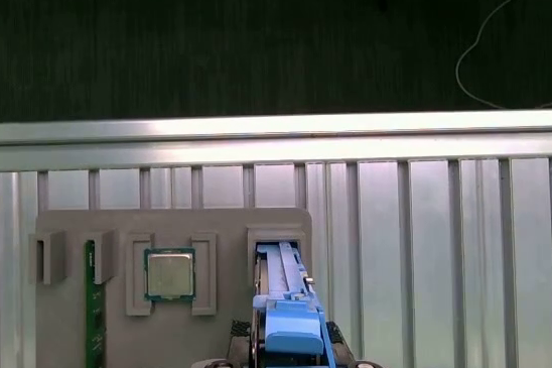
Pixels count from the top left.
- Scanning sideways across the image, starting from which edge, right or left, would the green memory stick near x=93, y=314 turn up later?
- Right.
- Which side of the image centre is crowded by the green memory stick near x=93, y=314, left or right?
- Left.
